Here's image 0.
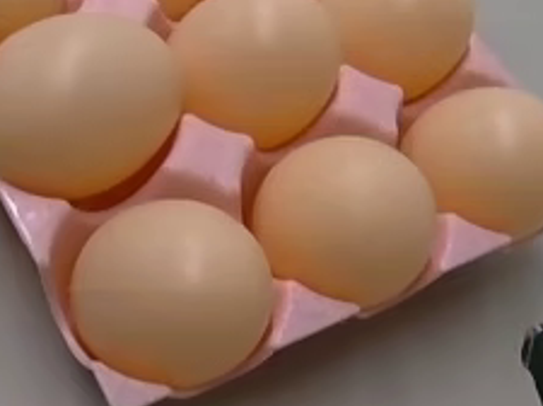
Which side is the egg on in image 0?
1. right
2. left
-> 2. left
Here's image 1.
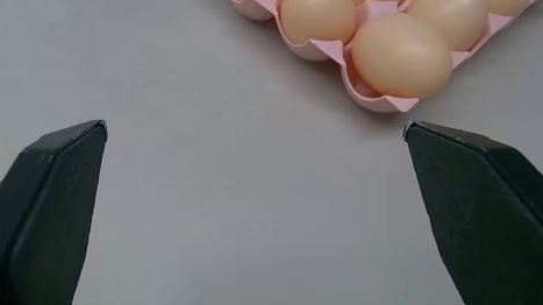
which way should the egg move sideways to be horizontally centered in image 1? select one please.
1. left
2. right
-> 1. left
